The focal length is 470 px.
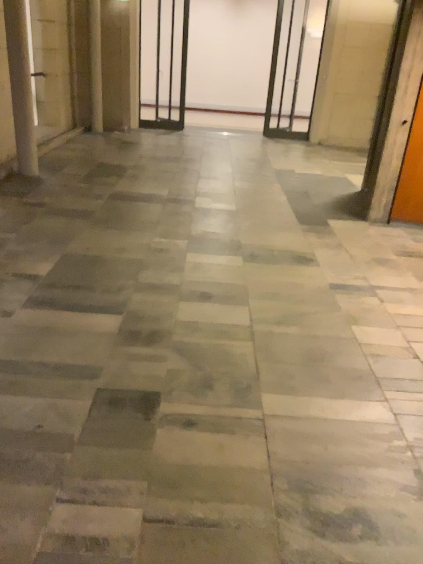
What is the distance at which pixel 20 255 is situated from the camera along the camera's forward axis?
11.1 feet

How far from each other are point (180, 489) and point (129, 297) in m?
1.44

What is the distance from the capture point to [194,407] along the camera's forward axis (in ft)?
6.77

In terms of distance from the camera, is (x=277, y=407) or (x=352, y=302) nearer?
(x=277, y=407)

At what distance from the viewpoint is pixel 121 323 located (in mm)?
2633

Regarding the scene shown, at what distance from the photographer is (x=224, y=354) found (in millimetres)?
2445

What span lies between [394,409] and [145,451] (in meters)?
1.13

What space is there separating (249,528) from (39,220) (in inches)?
128

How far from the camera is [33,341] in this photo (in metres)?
2.41

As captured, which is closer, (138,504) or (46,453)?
(138,504)

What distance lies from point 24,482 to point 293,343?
1493 mm

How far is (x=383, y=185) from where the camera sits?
4633 millimetres

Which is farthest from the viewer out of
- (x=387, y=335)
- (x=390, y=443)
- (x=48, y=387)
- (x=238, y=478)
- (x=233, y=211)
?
(x=233, y=211)

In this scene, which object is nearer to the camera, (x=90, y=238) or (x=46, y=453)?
(x=46, y=453)

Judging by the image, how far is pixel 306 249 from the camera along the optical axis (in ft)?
12.9

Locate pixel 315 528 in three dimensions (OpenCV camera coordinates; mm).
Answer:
(348, 842, 1571)

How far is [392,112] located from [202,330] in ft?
10.3

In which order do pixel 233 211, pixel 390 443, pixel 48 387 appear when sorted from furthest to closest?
pixel 233 211 → pixel 48 387 → pixel 390 443

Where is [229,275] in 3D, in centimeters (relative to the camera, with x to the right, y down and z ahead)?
(13, 0, 333)

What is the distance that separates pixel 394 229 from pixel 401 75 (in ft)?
4.59

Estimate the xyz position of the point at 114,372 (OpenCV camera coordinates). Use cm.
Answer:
(-46, 46, 224)

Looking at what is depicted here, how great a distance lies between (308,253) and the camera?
3.84 meters

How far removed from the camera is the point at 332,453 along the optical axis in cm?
187
